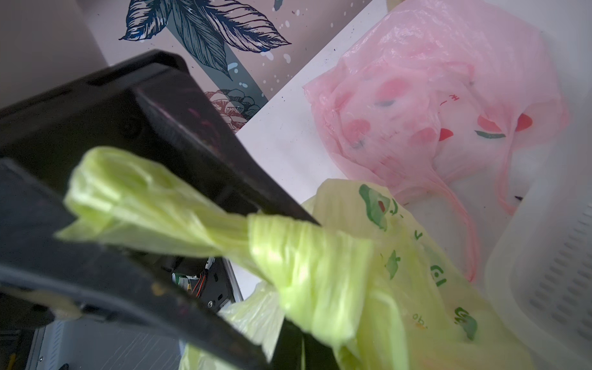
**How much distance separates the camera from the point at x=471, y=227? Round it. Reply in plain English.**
The point at x=471, y=227 appears at a camera distance of 0.26 meters.

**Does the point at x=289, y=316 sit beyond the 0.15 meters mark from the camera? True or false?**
false

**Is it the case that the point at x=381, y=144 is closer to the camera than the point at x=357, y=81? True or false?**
true

